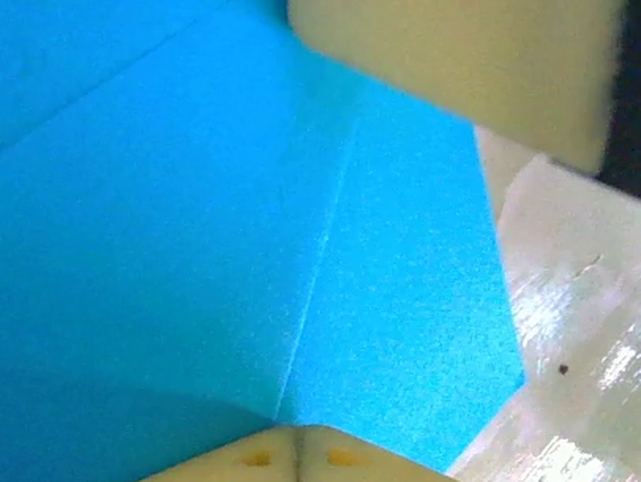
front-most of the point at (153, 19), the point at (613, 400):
point at (153, 19)
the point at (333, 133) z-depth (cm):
8.3
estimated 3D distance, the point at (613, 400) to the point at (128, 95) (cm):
15.7
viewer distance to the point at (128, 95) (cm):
6.3
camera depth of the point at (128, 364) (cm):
7.2
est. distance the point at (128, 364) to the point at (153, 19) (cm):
3.9
